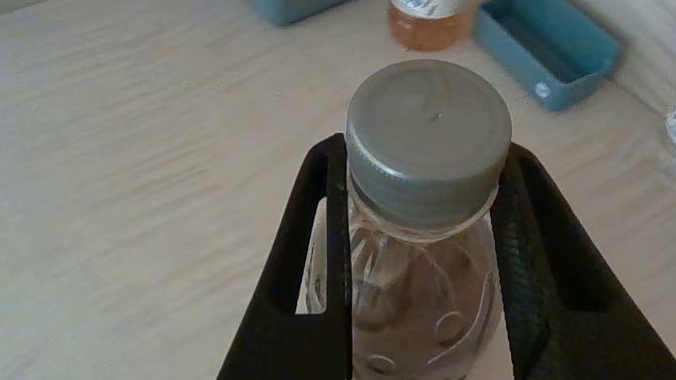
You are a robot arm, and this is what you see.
Looking at this photo, what's the depth of point column 510, row 42? Answer: 40.5cm.
Looking at this photo, what's the depth of point column 166, row 26? Answer: 47.6cm.
Looking at this photo, what's the depth of the small blue tray seen at column 546, row 42? Answer: 42.9cm.
Looking at this photo, what's the depth of point column 495, row 22? Answer: 41.4cm.
Looking at this photo, what's the depth of point column 626, row 344? Answer: 7.3cm.
Looking at this photo, what's the depth of point column 66, row 54? Answer: 45.7cm.
What's the camera's distance to point column 665, row 172? Answer: 36.2cm.
